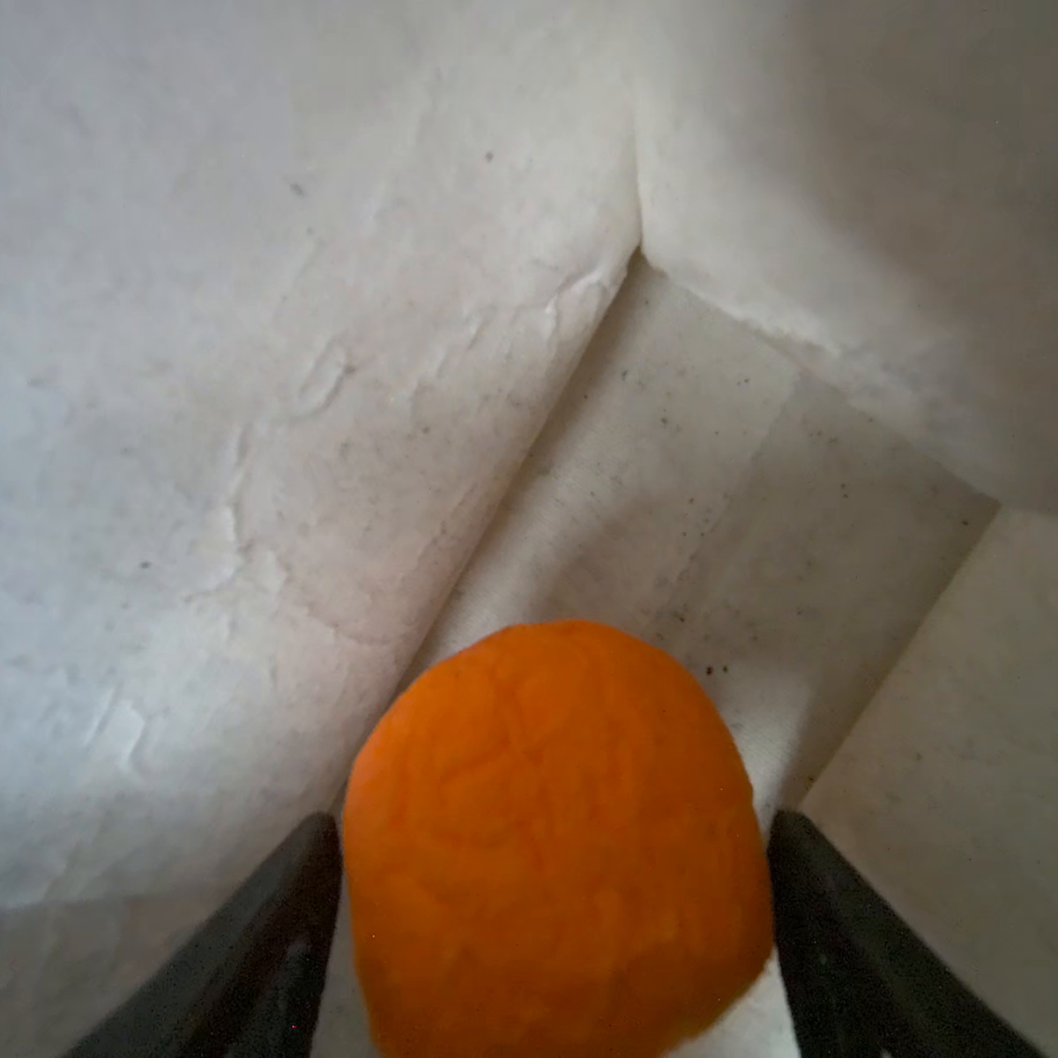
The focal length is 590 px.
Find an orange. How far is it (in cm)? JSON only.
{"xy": [557, 861], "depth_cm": 7.2}
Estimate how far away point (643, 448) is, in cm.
13.9
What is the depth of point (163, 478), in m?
0.07
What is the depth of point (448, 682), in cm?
8.3
